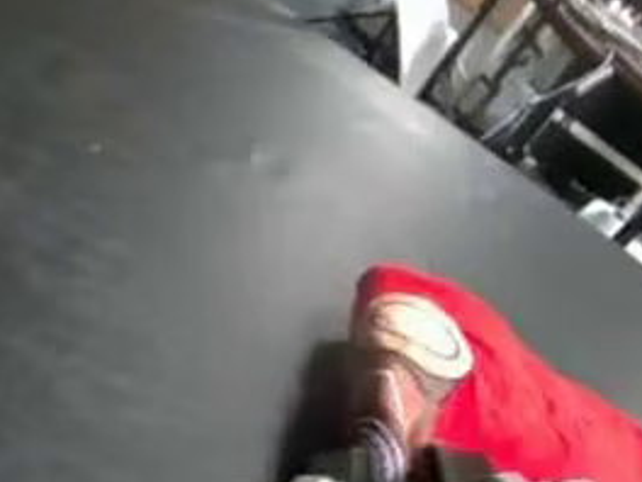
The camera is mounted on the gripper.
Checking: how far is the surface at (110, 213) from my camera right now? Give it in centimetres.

approx. 26.6 cm

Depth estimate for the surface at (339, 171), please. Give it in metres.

approx. 0.401 m

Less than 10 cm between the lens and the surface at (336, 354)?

nope

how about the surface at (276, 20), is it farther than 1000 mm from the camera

nope

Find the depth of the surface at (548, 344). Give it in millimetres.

approx. 398 mm

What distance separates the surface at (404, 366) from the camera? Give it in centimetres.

approx. 24.8 cm

